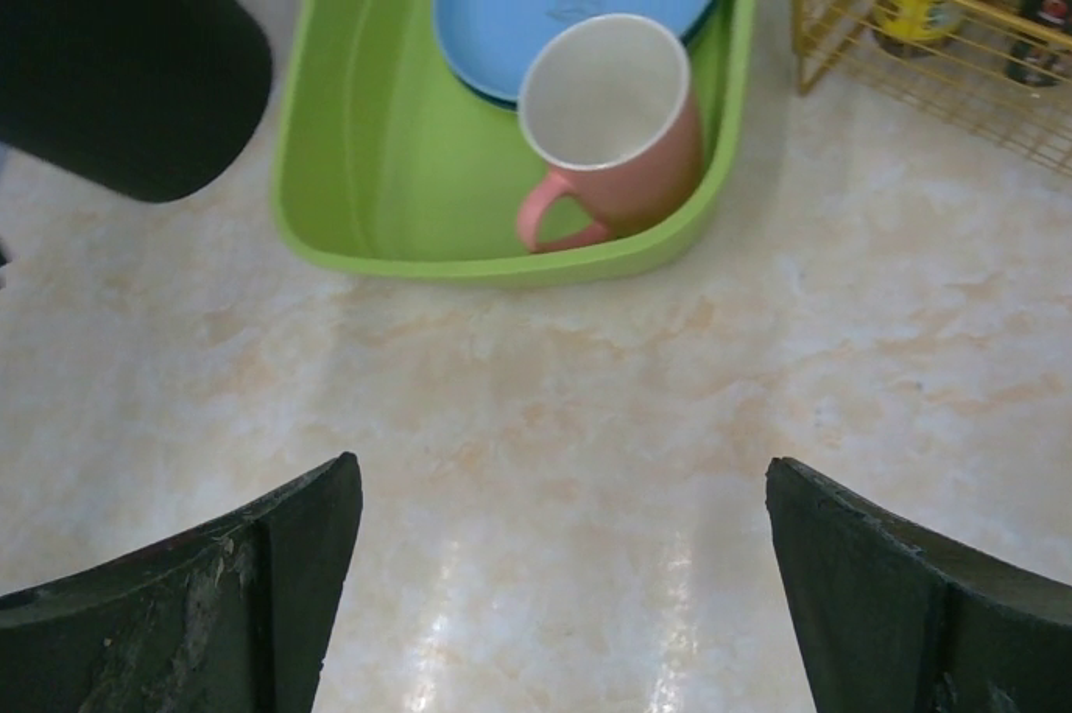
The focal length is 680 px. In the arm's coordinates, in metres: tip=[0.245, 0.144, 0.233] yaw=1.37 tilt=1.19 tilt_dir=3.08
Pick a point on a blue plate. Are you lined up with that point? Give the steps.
Blue plate: at (494, 31)
Where the gripper would land if lowered straight down: (706, 538)
Offset right in the picture ~ -0.120 m
Offset up in the picture ~ 0.336 m
Picture right, in the arm's axes = (cos(yaw), sin(yaw)) = (cos(1.37), sin(1.37)) = (0.199, 0.980)
Picture up, in the arm's axes = (-sin(yaw), cos(yaw)) = (-0.980, 0.199)
Move = offset right * picture right + offset up * picture up = -0.120 * (0.199, 0.980) + 0.336 * (-0.980, 0.199) = (-0.353, -0.051) m
Target = tip + move = (0.245, 0.144) + (-0.353, -0.051) = (-0.108, 0.093) m
Distance to move = sqrt((-0.353)**2 + (-0.051)**2) = 0.357 m
Lined up (within 0.02 m)? 0.357 >= 0.02, so no
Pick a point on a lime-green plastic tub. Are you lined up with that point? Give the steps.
Lime-green plastic tub: at (407, 162)
Where the gripper would land if lowered straight down: (706, 538)
Offset right in the picture ~ -0.192 m
Offset up in the picture ~ 0.259 m
Picture right, in the arm's axes = (cos(yaw), sin(yaw)) = (cos(1.37), sin(1.37)) = (0.199, 0.980)
Picture up, in the arm's axes = (-sin(yaw), cos(yaw)) = (-0.980, 0.199)
Move = offset right * picture right + offset up * picture up = -0.192 * (0.199, 0.980) + 0.259 * (-0.980, 0.199) = (-0.292, -0.137) m
Target = tip + move = (0.245, 0.144) + (-0.292, -0.137) = (-0.047, 0.007) m
Distance to move = sqrt((-0.292)**2 + (-0.137)**2) = 0.323 m
Lined up (within 0.02 m)? 0.323 >= 0.02, so no
